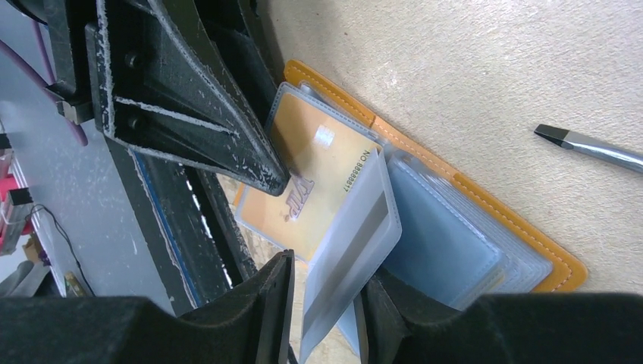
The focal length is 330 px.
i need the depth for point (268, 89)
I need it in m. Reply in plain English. The estimated depth of point (268, 89) from the camera is 0.162 m.
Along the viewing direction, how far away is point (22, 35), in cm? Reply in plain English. The distance between the lens and point (22, 35) is 41.2 cm.
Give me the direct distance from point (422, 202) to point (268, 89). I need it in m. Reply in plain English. A straight line from point (422, 202) to point (268, 89) would be 0.092 m long.
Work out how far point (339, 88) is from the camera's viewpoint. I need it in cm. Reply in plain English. The depth of point (339, 88) is 16.1 cm.
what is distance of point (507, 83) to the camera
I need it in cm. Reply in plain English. Point (507, 83) is at a depth of 12.0 cm.
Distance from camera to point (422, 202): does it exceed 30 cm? No.
